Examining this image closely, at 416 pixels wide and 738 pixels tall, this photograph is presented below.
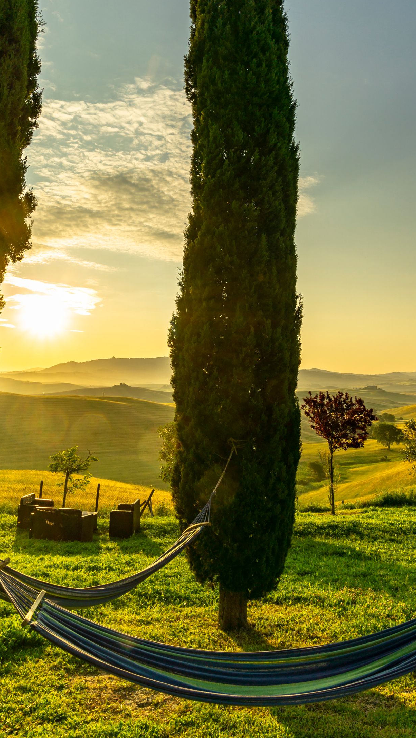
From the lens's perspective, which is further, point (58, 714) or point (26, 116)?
point (58, 714)

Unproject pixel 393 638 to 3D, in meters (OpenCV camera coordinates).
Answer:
(1.21, 1.68, 3.49)

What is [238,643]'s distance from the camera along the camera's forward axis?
6.34m

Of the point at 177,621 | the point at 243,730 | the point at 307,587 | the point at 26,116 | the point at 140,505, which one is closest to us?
the point at 26,116

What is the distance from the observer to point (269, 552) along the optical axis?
6.23 m

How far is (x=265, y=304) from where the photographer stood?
5.94 meters

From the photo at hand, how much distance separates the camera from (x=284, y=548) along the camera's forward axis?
20.9ft

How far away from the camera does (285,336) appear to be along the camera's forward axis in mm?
6050

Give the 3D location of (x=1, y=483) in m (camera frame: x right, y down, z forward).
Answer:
(-8.40, 4.37, 21.81)

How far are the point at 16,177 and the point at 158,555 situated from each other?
9.30m

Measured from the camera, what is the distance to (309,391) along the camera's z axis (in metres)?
18.6

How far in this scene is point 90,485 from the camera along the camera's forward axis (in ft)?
86.8

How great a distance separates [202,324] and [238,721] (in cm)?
377

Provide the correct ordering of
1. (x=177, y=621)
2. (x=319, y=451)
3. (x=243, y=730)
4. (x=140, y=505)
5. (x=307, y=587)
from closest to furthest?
(x=243, y=730) → (x=177, y=621) → (x=307, y=587) → (x=140, y=505) → (x=319, y=451)

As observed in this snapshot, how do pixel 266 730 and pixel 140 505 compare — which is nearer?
pixel 266 730

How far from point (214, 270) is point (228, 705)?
4.17 meters

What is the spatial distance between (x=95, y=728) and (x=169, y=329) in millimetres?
3888

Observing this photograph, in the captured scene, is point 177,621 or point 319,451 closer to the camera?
point 177,621

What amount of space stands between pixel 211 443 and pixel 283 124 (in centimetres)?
410

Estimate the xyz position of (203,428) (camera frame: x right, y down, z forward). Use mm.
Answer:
(-34, 640, 6125)

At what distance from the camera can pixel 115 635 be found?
11.2 feet

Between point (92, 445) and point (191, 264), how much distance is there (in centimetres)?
5018

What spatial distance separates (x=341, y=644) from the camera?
3.49 m
